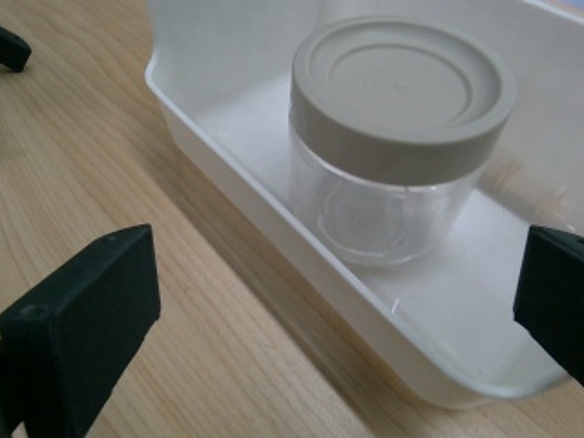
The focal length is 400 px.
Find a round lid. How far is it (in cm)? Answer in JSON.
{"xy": [404, 92], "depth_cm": 14.5}
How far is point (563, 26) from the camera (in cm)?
17.1
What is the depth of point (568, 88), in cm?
17.9
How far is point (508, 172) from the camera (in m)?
0.22
